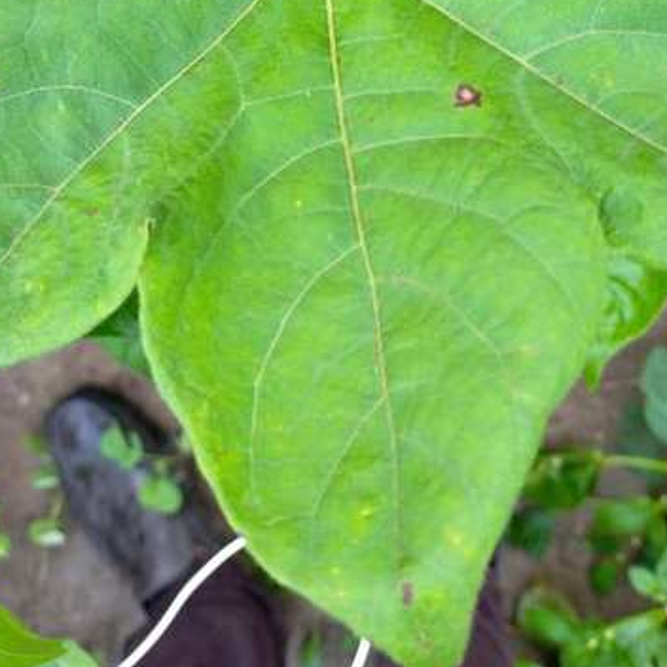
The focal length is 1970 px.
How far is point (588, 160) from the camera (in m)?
0.929
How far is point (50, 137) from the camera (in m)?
0.934
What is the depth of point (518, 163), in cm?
91.5
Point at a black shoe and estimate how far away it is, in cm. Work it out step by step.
Pixel: (120, 491)
Edge pixels: (65, 398), (179, 578)
Apparent span = sqrt((179 - 65)**2 + (578 - 398)**2) = 213 px
Physical span ~ 18.0 cm
Distance = focal length * physical span / apparent span = 1970 * 18.0 / 213 = 166.5 cm
